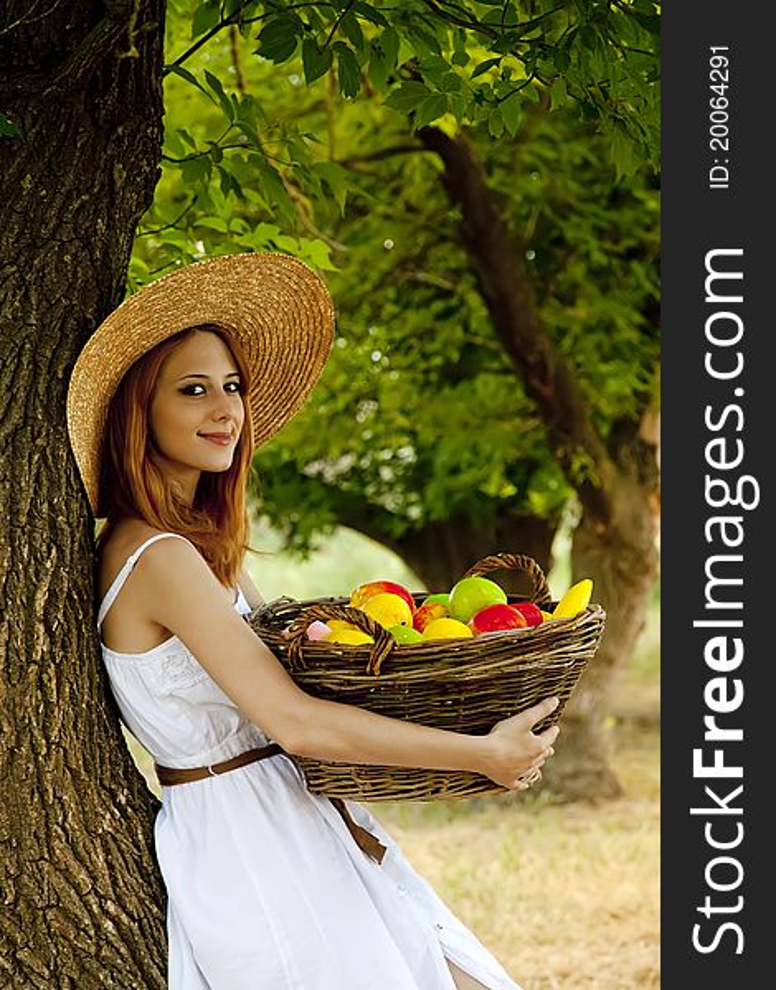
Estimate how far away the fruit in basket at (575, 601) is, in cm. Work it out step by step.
Opposite edges: (588, 578), (556, 619)
Physical size ≈ 9.3 cm
Size in pixels = √((588 - 556)² + (619 - 578)²) = 52 px
Focal length ≈ 1520 px
Distance from the camera = focal length × physical size / size in pixels = 1520 × 9.3 / 52 = 271.8 cm
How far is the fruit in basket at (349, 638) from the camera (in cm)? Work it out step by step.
Opposite edges: (327, 635), (374, 640)
Physical size ≈ 7.8 cm
Size in pixels = √((374 - 327)² + (640 - 635)²) = 47 px
Distance from the camera = focal length × physical size / size in pixels = 1520 × 7.8 / 47 = 252.3 cm
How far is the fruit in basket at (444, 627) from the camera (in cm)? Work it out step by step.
Opposite edges: (422, 633), (472, 630)
Physical size ≈ 8.4 cm
Size in pixels = √((472 - 422)² + (633 - 630)²) = 50 px
Distance from the camera = focal length × physical size / size in pixels = 1520 × 8.4 / 50 = 255.4 cm
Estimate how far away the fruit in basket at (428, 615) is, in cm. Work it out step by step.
Opposite edges: (413, 627), (446, 606)
Physical size ≈ 7.0 cm
Size in pixels = √((446 - 413)² + (627 - 606)²) = 39 px
Distance from the camera = focal length × physical size / size in pixels = 1520 × 7.0 / 39 = 272.8 cm
